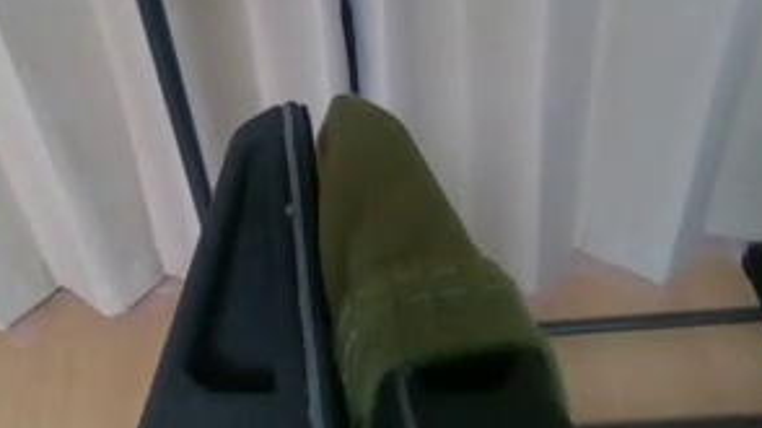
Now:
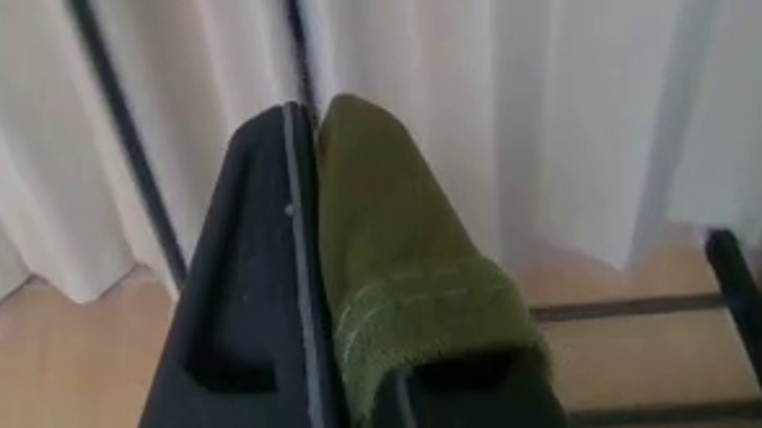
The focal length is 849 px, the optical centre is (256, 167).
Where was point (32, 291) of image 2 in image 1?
[59, 303]
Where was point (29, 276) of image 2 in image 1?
[57, 288]
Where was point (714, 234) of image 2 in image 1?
[752, 248]
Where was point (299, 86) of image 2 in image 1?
[347, 89]
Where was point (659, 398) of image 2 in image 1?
[702, 411]
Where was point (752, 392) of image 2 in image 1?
out of view
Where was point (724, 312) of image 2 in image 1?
out of view
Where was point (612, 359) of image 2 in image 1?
[653, 372]
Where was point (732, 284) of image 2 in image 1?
out of view
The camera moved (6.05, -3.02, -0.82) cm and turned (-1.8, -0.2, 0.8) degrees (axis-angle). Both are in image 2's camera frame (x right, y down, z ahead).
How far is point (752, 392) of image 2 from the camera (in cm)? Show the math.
Same point in image 1: out of view, so can't triangulate
Estimated depth ≈ 113.8 cm
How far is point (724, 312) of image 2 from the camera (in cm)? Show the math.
Same point in image 1: out of view, so can't triangulate
Estimated depth ≈ 121.7 cm
